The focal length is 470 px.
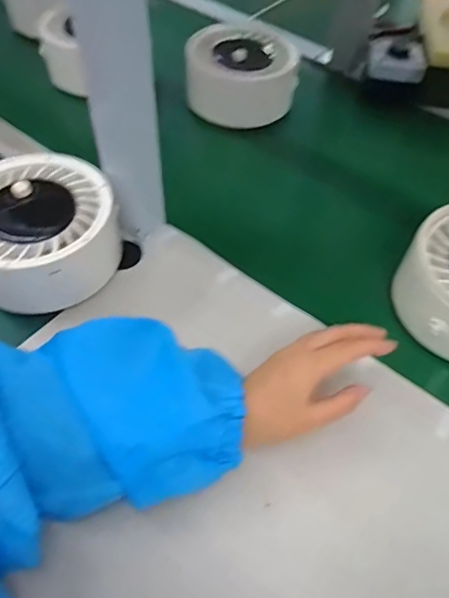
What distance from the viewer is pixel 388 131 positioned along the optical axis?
0.68 m

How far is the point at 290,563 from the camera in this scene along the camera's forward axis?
0.33 m

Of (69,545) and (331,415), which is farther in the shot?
(331,415)

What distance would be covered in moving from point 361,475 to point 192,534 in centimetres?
13.4

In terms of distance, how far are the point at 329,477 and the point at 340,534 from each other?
0.04 meters

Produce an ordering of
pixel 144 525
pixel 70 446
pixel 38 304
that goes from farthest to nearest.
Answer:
pixel 38 304 > pixel 144 525 > pixel 70 446

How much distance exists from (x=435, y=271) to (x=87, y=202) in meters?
0.31

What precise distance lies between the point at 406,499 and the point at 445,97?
549 mm

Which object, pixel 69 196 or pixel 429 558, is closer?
pixel 429 558

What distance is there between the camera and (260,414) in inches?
12.94

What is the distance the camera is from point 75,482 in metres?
0.30

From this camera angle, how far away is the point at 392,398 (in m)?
0.39

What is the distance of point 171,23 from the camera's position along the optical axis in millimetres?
824

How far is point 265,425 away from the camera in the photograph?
0.33 meters

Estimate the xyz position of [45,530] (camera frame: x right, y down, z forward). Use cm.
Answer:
(-11.3, 14.6, 29.9)

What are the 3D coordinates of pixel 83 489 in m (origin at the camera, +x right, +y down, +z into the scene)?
(-0.090, 0.122, 0.303)

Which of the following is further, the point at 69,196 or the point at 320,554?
the point at 69,196

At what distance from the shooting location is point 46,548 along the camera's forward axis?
29.7cm

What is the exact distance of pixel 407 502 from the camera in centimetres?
35.1

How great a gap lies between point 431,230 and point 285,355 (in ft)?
0.63

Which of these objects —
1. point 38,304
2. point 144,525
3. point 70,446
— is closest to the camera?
point 70,446

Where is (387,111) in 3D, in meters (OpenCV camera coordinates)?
(0.235, -0.272, 0.685)

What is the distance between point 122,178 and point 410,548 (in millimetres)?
380
